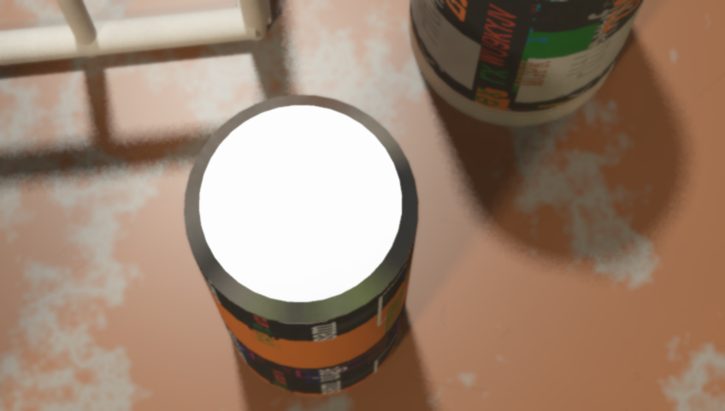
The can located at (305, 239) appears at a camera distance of 0.36 m.
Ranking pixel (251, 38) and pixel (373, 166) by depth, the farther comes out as pixel (251, 38).
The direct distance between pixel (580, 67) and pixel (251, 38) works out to 0.11 m.
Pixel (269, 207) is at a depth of 0.37 m.
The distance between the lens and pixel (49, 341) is 0.49 m.
